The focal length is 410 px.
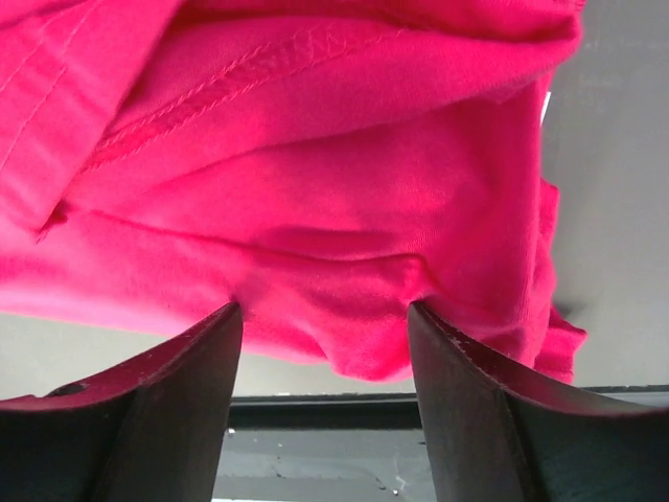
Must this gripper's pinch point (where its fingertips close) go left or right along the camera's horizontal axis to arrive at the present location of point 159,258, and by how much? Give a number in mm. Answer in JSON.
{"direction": "left", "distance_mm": 53}

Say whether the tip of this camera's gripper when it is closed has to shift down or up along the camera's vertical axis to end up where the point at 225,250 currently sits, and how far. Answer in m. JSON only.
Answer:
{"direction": "up", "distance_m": 0.021}

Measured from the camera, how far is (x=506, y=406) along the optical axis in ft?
0.223

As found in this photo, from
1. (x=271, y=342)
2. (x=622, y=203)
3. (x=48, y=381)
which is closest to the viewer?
(x=622, y=203)

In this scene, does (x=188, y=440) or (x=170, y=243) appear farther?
(x=170, y=243)

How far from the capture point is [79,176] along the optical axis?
10.9 centimetres

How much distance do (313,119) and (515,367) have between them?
0.070m

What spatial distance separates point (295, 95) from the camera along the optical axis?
0.290ft

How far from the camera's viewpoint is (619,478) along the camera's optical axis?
0.153ft

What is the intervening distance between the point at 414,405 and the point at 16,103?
0.716 feet

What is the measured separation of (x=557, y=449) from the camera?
5.3 cm

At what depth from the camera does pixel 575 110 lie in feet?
0.352

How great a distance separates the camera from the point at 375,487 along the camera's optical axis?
0.949ft

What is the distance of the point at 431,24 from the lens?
79mm

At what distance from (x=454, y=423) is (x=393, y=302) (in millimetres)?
45

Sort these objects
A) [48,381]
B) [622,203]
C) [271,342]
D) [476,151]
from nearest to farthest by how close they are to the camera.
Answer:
[476,151] → [622,203] → [271,342] → [48,381]

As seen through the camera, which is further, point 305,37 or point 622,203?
point 622,203

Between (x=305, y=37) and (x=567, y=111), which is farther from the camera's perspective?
(x=567, y=111)

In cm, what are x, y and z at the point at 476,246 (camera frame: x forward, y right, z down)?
(11.5, 4.0, -0.2)

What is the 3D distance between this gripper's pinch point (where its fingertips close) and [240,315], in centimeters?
3.0

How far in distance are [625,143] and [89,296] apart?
0.575 feet

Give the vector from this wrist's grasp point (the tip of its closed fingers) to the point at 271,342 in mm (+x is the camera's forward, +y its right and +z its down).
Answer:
(3, -20, 13)

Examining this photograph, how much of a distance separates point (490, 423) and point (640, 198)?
0.094 m

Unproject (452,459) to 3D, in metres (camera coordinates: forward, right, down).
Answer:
(0.096, 0.028, 0.049)

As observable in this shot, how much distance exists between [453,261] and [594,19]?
68mm

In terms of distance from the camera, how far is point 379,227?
0.394 feet

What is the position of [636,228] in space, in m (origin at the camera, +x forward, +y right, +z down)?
(0.130, 0.097, -0.008)
